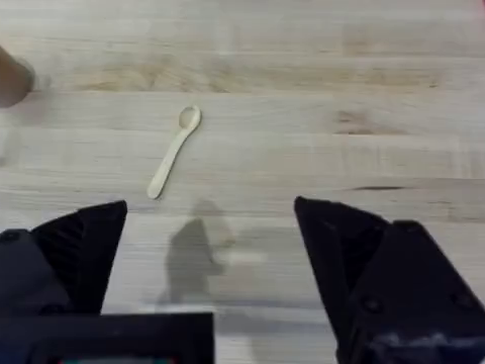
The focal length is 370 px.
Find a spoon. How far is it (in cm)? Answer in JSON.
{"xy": [190, 114], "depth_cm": 40.5}
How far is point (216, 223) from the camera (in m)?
0.381
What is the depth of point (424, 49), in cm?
41.0
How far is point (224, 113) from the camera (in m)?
0.405
